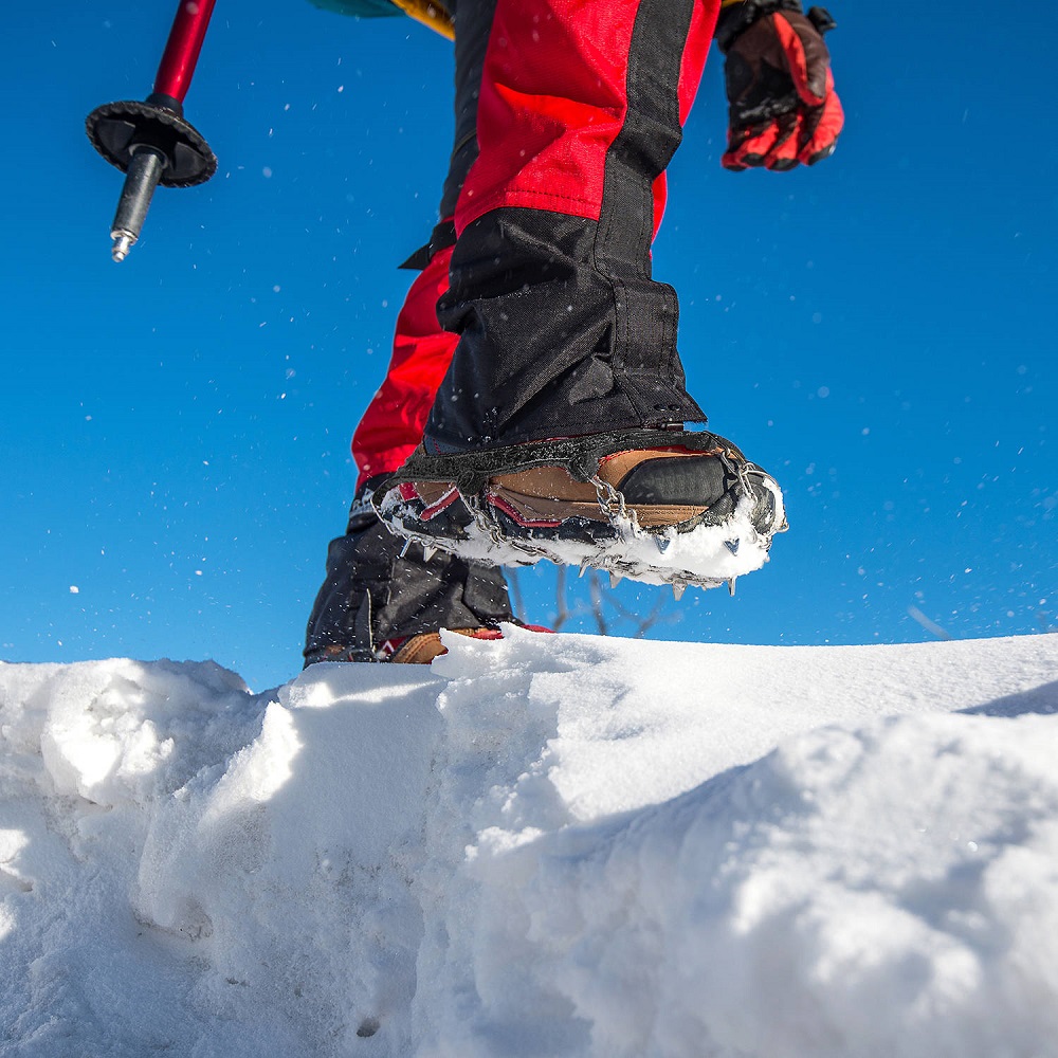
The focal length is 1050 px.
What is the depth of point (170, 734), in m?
0.774
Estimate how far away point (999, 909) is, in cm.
39.5
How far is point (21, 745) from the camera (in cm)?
79.6
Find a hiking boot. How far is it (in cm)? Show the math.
Location: (594, 505)
Edge pixels: (375, 495), (784, 511)
Apparent span = √((784 − 375)² + (511 − 495)²) = 409 px
True span ≈ 29.0 cm
Depth = focal length × true span ÷ apparent span = 1050 × 29.0 ÷ 409 = 74.4 cm
